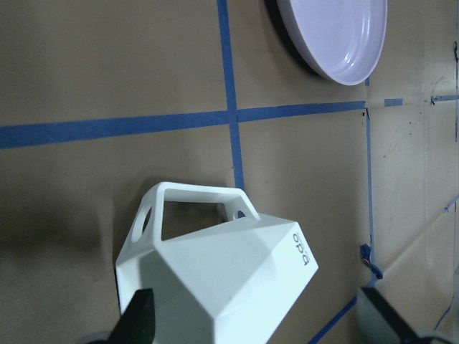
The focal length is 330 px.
The side of the gripper that the plate near (337, 35) is on is the right.
Along where the gripper points, the separation between its tips and the plate near (337, 35) is 8 inches.
In the eye-in-hand camera, the up/down gap between the gripper's aim and the plate near (337, 35) is 7 inches up.
